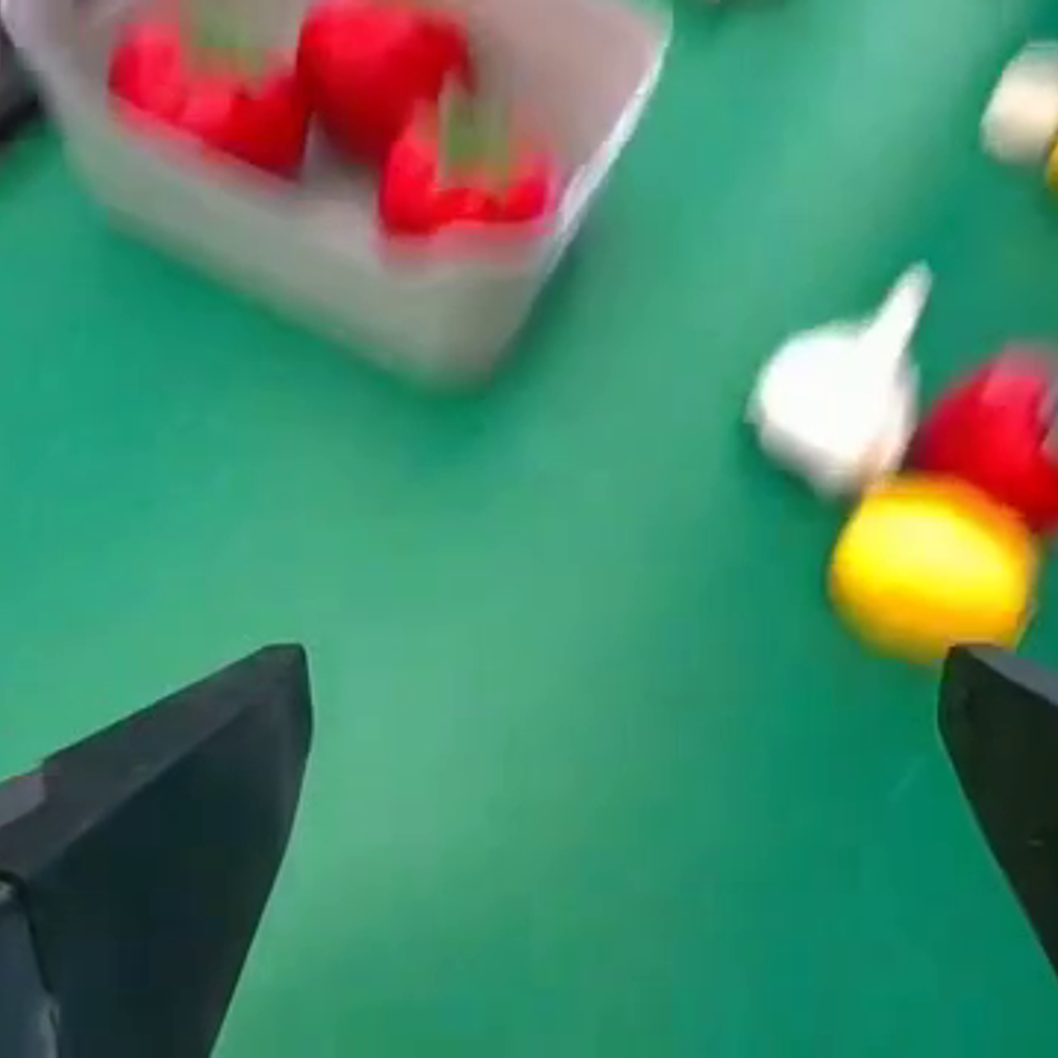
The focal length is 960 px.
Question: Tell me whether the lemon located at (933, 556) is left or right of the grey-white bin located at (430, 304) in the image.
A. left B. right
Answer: B

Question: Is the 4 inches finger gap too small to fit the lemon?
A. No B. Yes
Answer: A

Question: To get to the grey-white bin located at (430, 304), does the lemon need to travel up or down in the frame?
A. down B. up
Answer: B

